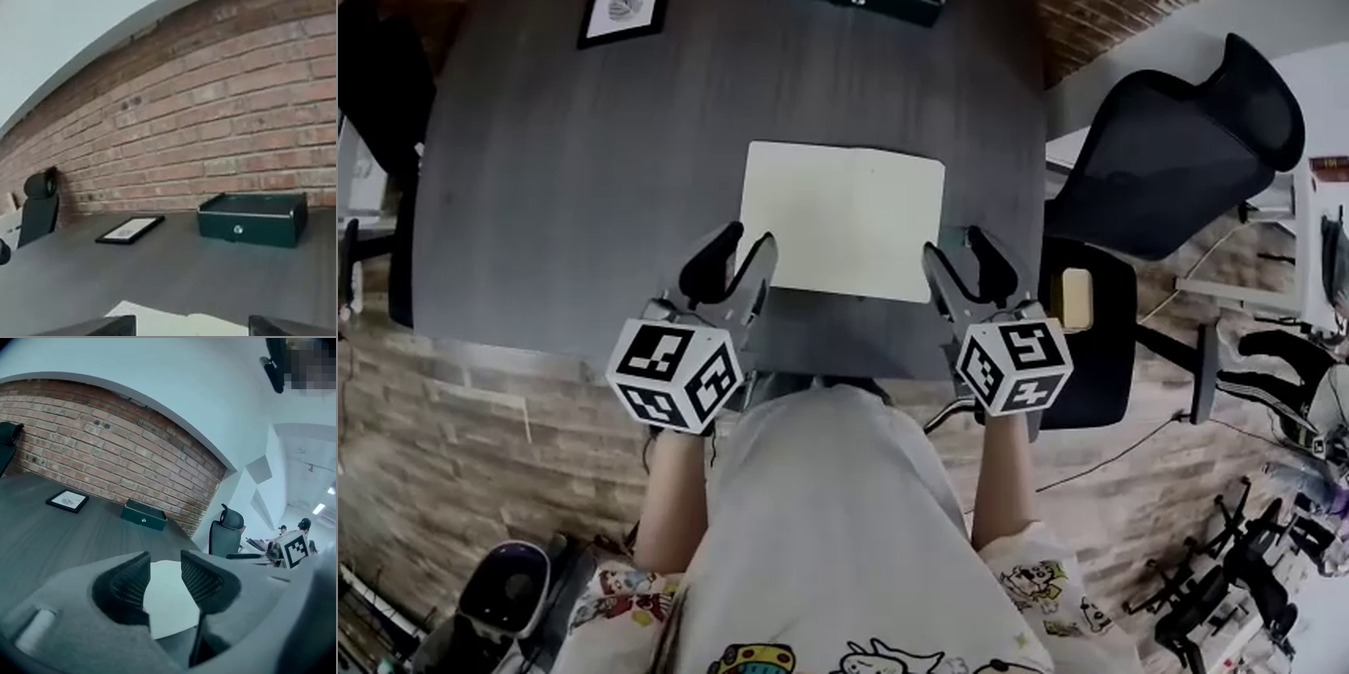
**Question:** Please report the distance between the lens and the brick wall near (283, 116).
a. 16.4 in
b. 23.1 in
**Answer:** b

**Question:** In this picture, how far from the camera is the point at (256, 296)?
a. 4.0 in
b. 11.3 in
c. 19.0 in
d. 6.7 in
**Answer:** b

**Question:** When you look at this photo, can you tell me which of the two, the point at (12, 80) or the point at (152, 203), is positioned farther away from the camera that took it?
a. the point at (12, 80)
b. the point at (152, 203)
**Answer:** a

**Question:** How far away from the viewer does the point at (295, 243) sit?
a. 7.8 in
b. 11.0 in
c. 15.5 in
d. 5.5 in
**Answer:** c

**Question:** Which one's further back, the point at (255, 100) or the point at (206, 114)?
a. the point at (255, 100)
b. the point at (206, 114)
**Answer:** b

